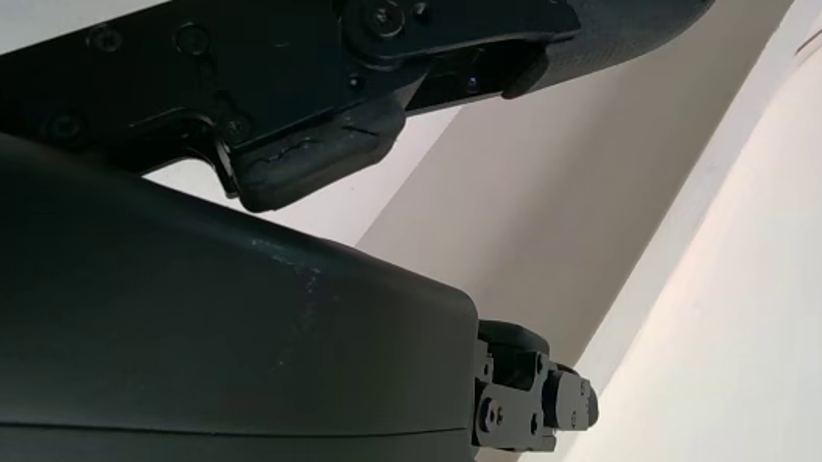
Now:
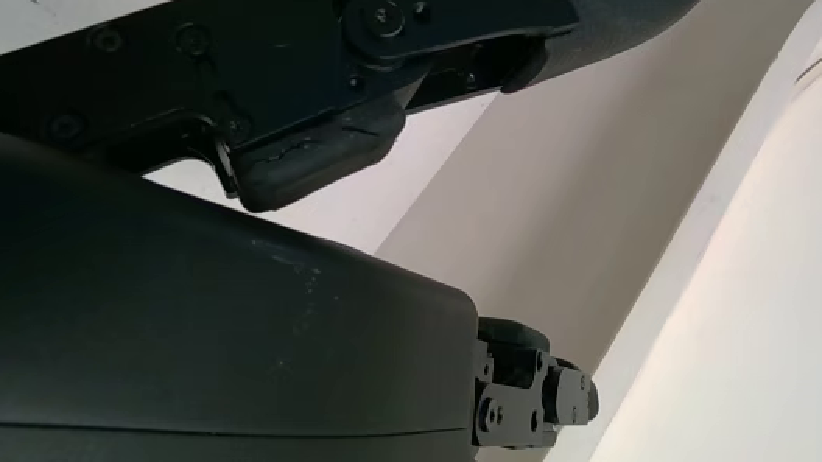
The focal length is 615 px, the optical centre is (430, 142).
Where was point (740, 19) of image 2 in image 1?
out of view
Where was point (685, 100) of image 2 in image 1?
[686, 70]
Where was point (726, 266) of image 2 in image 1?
[722, 236]
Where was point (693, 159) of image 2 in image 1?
[692, 129]
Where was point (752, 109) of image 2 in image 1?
[752, 80]
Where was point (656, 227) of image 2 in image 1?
[653, 197]
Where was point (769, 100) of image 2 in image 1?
[769, 70]
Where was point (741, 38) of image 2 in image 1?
[744, 7]
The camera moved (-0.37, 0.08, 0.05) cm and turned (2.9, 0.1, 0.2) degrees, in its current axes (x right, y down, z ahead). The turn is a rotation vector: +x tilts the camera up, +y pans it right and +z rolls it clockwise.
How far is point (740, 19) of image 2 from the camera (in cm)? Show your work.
Match in image 1: out of view, so can't triangulate
Estimated depth: about 95.6 cm
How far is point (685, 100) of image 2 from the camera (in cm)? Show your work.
Match in image 1: (686, 70)
Lens distortion: small
With the camera's turn undone = (686, 70) rotated by (-2.9, -0.1, -0.2) degrees = (683, 101)
Parallax in x = 683 - 685 = -2 px, too small to triangulate
Estimated depth: about 92.6 cm
